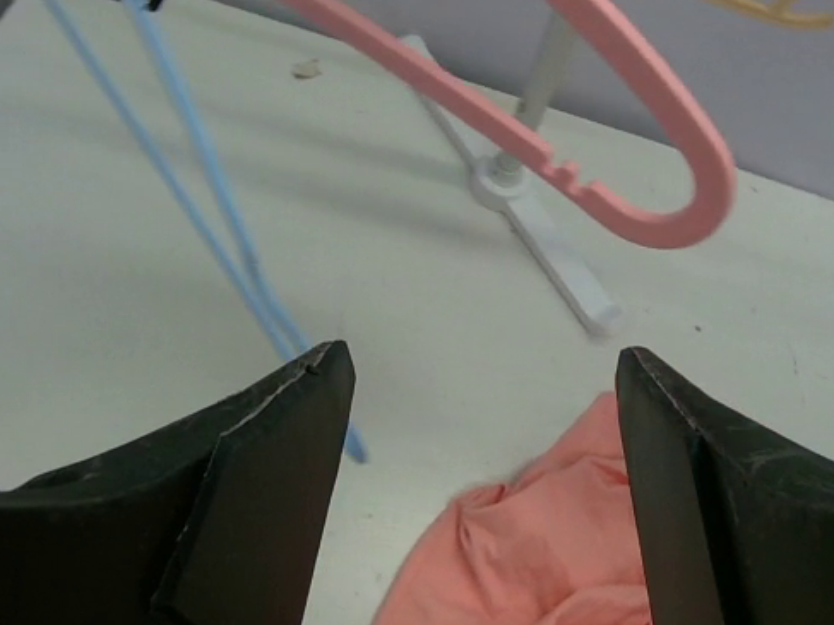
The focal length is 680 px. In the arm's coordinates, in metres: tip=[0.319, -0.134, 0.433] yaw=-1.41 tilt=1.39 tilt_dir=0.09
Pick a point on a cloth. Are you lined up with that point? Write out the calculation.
Cloth: pixel (521, 593)
Going straight down, the gripper lands at: (324, 555)
Offset right in the image ≈ 0.149 m
Offset up in the image ≈ -0.023 m
Image right, in the arm's axes = (cos(yaw), sin(yaw)) = (cos(-1.41), sin(-1.41)) = (0.160, -0.987)
Image up, in the arm's axes = (-sin(yaw), cos(yaw)) = (0.987, 0.160)
Move = offset right · image right + offset up · image up = 0.149 · (0.160, -0.987) + (-0.023) · (0.987, 0.160) = (0.001, -0.151) m
New position = tip + move = (0.319, -0.134) + (0.001, -0.151) = (0.320, -0.285) m
Length of the move = √(0.001² + (-0.151)²) = 0.151 m
Lined up (within 0.02 m)? 0.151 ≥ 0.02, so no
